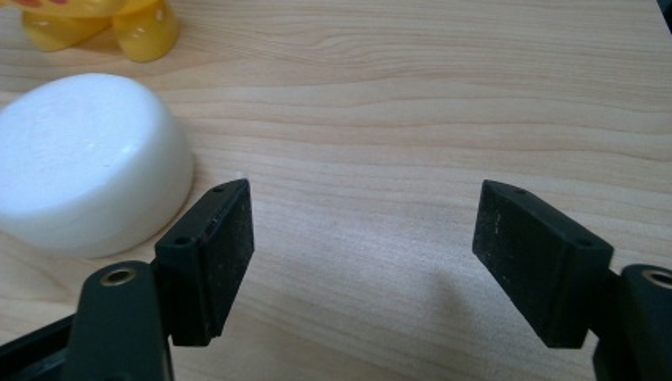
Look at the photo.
[request] Depth reading at the point at (91, 188) (cm)? Leave out the unit.
[reply] 10.2
[request] what depth is the point at (488, 29) at
Answer in cm. Leave out the unit.
[reply] 18.7
[request] As seen in the photo, which lies farther from the camera: the point at (425, 345) or the point at (157, 83)?
[reply] point at (157, 83)
